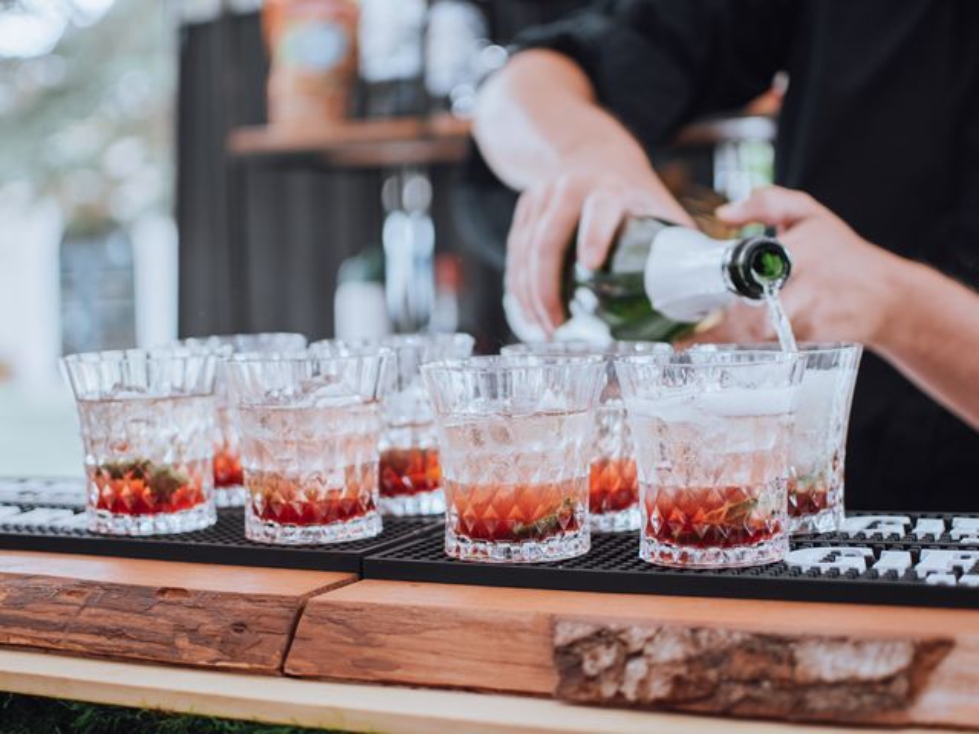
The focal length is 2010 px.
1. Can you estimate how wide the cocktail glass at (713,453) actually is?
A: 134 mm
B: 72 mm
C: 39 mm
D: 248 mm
B
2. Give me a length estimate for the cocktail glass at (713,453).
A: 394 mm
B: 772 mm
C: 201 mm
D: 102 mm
D
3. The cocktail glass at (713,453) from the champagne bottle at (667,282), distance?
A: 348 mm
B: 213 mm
B
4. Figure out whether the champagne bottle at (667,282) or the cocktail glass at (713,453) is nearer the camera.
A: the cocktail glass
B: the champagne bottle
A
